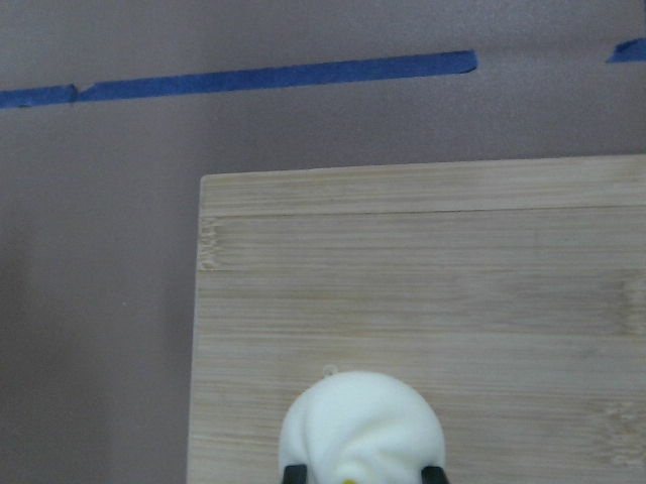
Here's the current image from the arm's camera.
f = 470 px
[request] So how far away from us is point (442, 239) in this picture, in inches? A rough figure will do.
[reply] about 7 inches
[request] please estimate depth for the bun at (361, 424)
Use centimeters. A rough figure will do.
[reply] about 15 centimeters
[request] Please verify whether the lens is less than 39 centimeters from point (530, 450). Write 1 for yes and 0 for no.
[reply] 1
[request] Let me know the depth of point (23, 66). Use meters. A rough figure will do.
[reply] about 0.25 meters
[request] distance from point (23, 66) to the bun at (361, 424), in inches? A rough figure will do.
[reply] about 10 inches
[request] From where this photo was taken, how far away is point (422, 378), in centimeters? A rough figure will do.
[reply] about 17 centimeters
